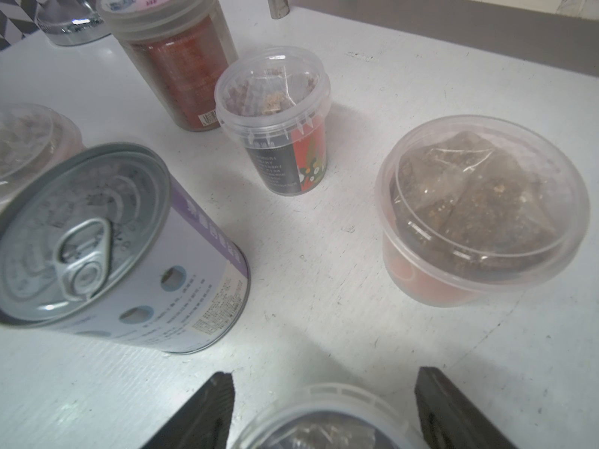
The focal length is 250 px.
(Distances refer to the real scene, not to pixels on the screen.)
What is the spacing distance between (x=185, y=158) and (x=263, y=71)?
0.353 feet

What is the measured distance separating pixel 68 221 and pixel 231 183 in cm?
11.2

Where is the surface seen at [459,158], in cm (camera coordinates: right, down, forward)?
(7.2, -2.8, 11.1)

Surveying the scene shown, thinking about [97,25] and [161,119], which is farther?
[97,25]

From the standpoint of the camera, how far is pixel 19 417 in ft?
0.476

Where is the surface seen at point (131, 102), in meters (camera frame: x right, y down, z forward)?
(-0.178, -0.120, 0.278)

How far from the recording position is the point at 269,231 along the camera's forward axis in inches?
6.99

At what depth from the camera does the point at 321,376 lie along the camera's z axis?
0.429ft

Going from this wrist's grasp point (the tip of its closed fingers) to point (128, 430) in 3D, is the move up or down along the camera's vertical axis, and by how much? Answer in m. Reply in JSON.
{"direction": "down", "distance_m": 0.048}

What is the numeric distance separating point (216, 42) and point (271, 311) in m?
0.191

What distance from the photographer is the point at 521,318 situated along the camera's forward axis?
128 mm

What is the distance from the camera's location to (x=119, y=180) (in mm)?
109

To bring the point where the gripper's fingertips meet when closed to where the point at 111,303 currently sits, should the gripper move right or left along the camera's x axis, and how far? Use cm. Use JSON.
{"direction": "left", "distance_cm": 7.2}

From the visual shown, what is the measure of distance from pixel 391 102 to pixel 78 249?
23.1 centimetres

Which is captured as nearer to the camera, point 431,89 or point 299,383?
point 299,383

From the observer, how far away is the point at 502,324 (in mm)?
128

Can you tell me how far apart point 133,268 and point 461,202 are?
0.125 meters

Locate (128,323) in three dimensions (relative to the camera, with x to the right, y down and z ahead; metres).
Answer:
(-0.065, 0.036, 0.097)

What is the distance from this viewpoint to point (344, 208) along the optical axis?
0.177m

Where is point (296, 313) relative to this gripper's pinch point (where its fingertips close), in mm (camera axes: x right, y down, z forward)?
(-10, -4, 56)

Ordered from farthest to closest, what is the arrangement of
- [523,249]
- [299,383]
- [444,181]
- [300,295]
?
1. [300,295]
2. [299,383]
3. [444,181]
4. [523,249]

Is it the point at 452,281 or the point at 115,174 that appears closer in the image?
the point at 452,281

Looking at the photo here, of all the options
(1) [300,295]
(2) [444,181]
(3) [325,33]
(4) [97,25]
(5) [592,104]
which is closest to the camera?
(2) [444,181]

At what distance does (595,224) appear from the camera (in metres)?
0.145

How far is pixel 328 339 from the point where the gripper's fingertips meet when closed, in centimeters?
4.8

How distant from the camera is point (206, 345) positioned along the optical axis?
0.144 m

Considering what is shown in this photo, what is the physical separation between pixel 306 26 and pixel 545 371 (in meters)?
0.355
